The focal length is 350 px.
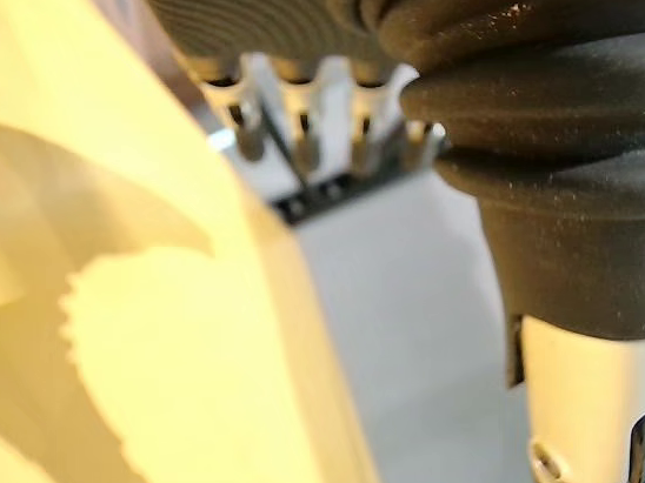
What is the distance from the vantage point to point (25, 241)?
0.296 feet

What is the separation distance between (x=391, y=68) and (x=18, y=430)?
11.8 cm

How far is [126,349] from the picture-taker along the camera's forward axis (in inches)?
4.09

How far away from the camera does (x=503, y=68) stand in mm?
52

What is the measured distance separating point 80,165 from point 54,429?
0.08 metres

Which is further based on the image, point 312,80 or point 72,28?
point 72,28

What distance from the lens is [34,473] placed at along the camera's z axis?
0.229ft

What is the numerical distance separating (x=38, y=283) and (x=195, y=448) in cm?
6.7

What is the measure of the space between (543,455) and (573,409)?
0.078 feet

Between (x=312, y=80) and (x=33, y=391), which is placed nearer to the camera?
(x=33, y=391)

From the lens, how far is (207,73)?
101mm

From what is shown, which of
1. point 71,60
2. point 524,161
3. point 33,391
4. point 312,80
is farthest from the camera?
point 71,60

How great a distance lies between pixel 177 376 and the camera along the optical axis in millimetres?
118

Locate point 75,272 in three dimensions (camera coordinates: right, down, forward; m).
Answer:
(-0.069, 0.009, 0.100)

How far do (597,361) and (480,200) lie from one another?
0.107ft

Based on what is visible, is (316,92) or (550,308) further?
(316,92)

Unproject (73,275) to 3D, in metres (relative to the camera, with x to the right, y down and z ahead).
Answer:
(-0.069, 0.009, 0.099)

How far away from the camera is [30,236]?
9.2 cm

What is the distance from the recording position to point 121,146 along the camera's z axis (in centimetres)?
15.0

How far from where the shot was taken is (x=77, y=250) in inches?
4.08

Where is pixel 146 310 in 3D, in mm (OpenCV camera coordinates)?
(-59, 23, 119)

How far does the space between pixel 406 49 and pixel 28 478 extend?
111 millimetres

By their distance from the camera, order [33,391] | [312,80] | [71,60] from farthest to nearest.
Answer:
[71,60], [312,80], [33,391]
